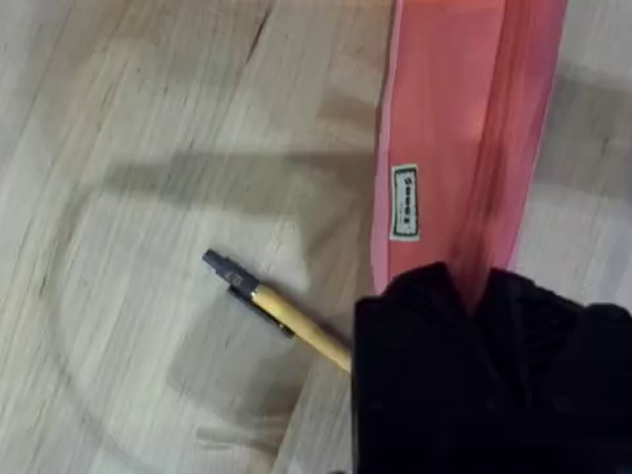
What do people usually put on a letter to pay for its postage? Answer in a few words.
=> A postage stamp
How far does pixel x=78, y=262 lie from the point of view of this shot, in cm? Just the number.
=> 25.8
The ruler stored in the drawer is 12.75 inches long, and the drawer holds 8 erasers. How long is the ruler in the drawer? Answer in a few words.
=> 12.75 inches
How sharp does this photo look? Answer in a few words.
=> Slightly soft and blurry
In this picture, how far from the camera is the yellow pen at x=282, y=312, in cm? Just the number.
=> 25.7
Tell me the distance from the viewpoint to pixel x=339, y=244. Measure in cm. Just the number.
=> 26.7
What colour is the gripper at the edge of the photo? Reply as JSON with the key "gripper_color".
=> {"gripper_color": "black"}
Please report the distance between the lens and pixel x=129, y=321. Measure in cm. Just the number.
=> 26.0
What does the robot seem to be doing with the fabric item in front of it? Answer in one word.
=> Grasping
